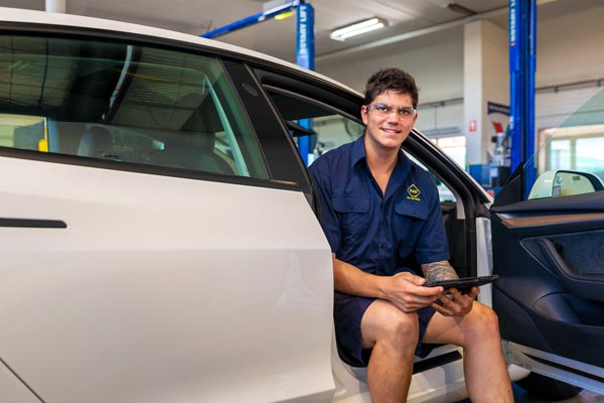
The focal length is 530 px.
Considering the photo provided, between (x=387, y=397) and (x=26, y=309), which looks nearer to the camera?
(x=26, y=309)

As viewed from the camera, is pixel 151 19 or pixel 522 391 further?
pixel 151 19

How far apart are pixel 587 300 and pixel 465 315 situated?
0.37 m

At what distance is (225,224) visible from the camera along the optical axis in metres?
1.20

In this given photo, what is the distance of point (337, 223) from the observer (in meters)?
1.70

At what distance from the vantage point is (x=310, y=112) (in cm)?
225

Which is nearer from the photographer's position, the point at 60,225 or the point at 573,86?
the point at 60,225

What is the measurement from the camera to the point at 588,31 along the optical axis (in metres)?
9.66

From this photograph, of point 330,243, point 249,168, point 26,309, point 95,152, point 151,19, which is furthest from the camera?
point 151,19

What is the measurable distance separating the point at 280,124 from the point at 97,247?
64cm

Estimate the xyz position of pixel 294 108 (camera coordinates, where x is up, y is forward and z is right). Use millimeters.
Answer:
(393, 2229, -32)

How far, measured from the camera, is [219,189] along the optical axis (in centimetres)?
124

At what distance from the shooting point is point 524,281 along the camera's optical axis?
178cm

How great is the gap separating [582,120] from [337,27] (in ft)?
31.1

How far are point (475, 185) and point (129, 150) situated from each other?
1397 millimetres

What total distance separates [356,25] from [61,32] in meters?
9.74

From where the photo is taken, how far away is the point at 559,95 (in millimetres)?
10383

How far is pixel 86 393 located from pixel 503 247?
4.65ft

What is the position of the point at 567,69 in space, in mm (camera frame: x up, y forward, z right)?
(2549, 10172, 5107)

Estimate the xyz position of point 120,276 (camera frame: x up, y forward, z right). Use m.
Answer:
(-0.15, 1.05, -0.36)

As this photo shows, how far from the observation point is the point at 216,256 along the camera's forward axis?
3.80ft

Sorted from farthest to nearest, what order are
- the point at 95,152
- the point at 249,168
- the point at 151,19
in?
the point at 151,19, the point at 249,168, the point at 95,152

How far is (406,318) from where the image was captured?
150cm
